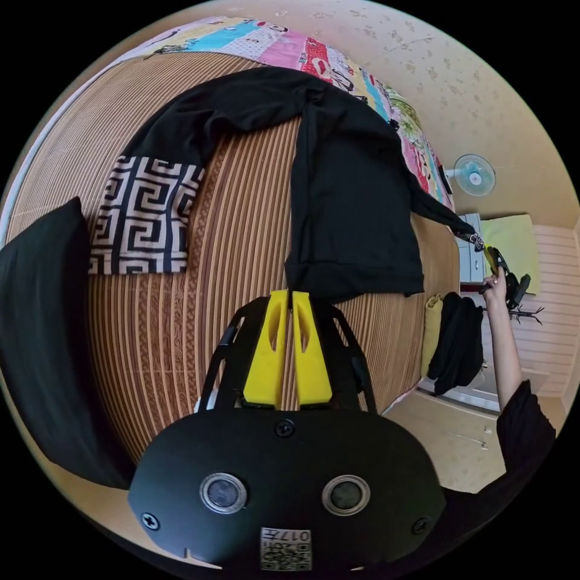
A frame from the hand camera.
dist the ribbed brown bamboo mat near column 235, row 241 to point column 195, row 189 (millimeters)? It's about 80 mm.
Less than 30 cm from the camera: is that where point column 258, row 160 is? yep
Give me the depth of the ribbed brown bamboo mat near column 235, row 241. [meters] The camera is 0.195 m from the ribbed brown bamboo mat near column 235, row 241.
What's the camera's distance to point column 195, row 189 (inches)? Somewhere near 5.9 in.
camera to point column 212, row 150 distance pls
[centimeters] 15.8 cm.
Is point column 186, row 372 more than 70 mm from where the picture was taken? yep
